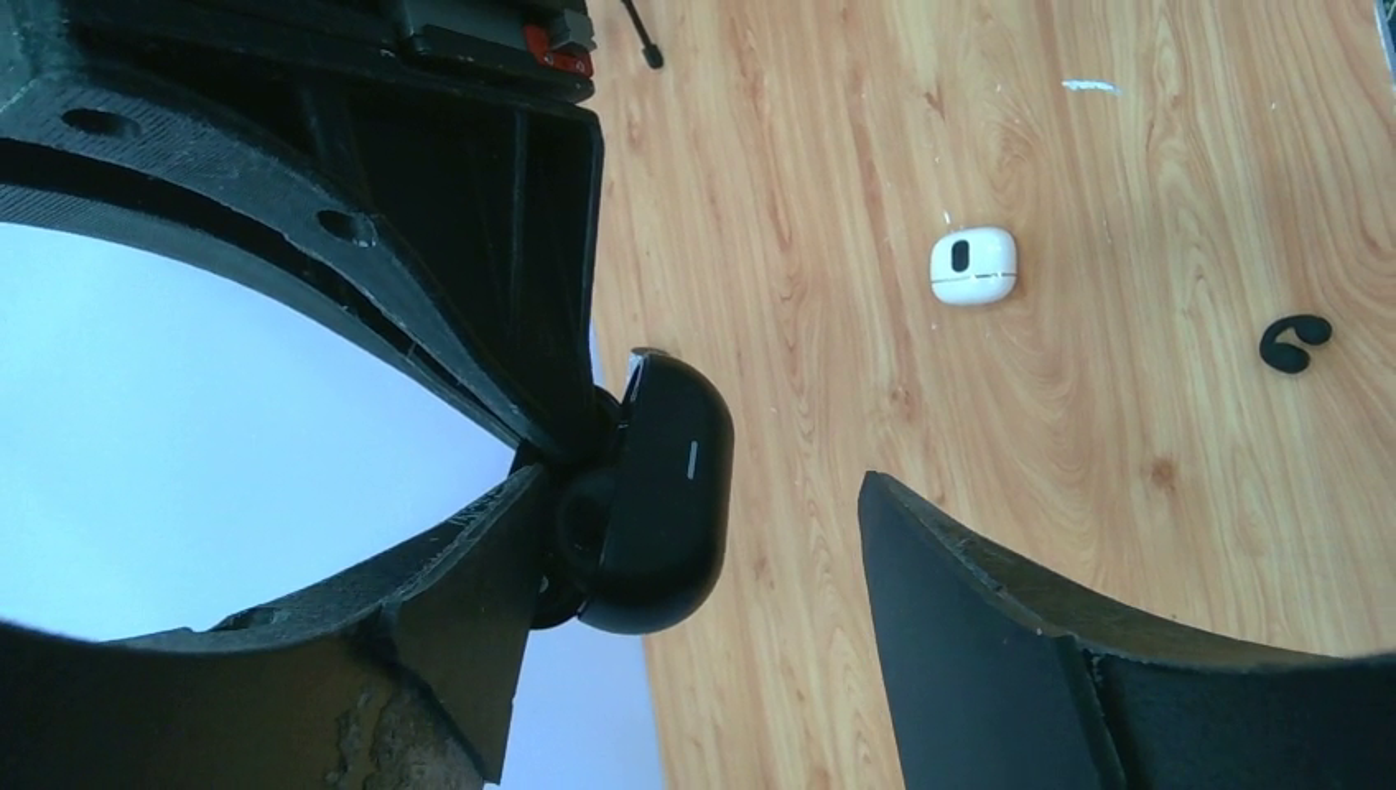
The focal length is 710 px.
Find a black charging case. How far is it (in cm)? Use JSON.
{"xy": [667, 494], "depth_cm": 14.0}
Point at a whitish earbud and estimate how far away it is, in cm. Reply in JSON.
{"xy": [973, 267], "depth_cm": 41.8}
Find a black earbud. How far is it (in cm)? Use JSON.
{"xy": [1294, 341], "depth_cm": 31.7}
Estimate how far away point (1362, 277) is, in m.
0.298
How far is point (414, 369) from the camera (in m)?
0.153
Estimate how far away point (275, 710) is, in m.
0.054
